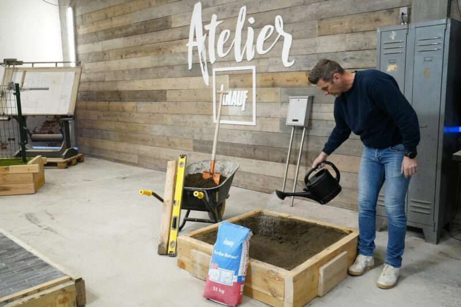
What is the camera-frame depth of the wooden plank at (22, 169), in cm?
482.0
